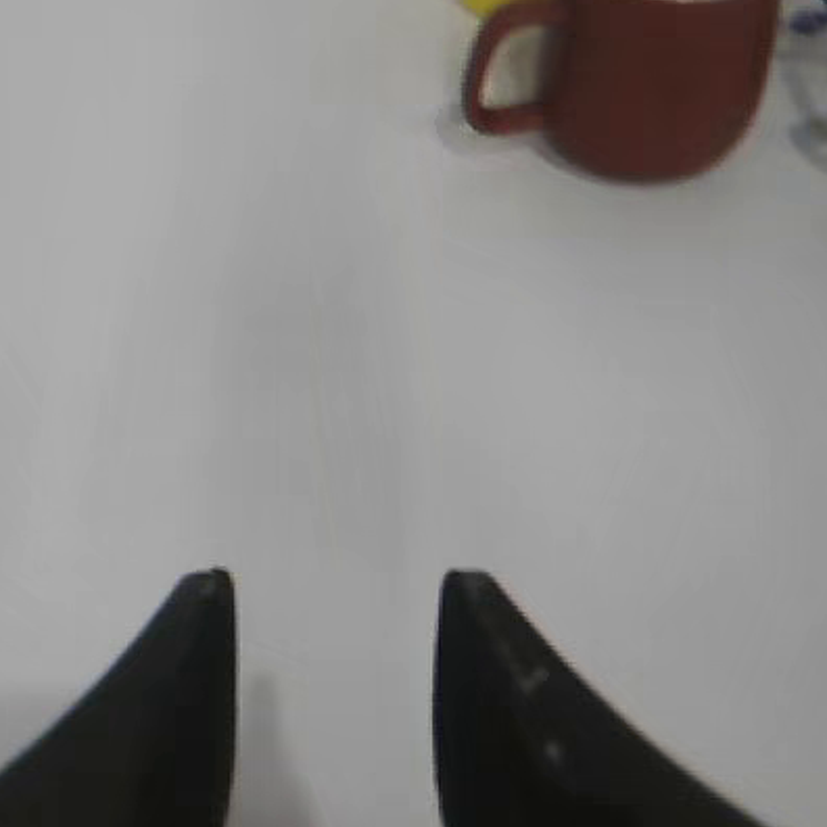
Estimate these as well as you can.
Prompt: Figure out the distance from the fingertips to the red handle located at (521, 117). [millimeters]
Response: 350 mm

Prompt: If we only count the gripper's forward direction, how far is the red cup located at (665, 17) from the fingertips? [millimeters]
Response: 281 mm

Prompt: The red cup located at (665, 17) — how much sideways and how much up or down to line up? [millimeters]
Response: 119 mm to the right / 61 mm up

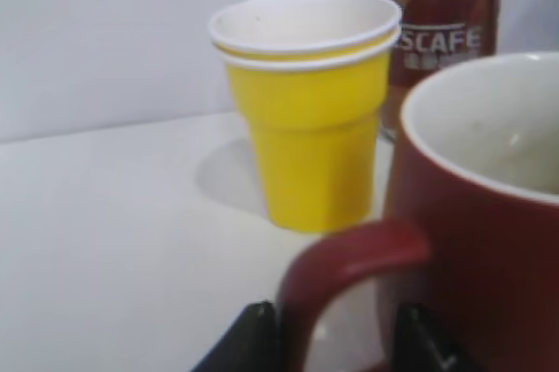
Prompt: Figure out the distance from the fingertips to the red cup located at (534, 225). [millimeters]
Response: 50 mm

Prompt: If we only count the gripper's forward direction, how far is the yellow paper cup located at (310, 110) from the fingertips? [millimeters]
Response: 93 mm

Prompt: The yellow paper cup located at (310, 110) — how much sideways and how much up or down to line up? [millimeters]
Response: 7 mm to the left / 32 mm up

